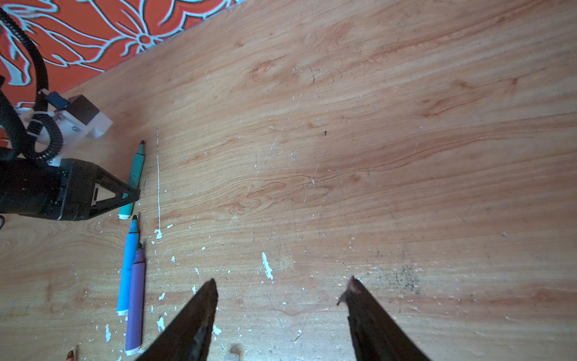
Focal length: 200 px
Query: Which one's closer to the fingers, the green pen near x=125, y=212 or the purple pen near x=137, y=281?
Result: It's the purple pen.
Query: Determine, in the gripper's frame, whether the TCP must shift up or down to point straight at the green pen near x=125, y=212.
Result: Go down.
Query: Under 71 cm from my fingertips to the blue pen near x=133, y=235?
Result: Yes
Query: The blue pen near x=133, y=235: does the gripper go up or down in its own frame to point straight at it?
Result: You'd move down.
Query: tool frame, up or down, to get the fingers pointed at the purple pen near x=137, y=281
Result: It's down in the gripper's frame.
